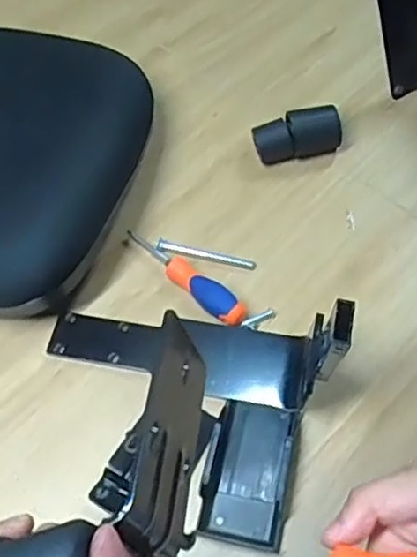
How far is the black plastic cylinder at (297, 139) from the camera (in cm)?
81.4
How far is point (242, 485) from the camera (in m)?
0.59
